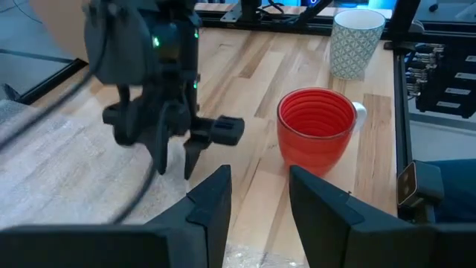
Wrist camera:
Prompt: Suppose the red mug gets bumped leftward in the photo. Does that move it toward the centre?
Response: yes

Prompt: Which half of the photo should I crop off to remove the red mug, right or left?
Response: right

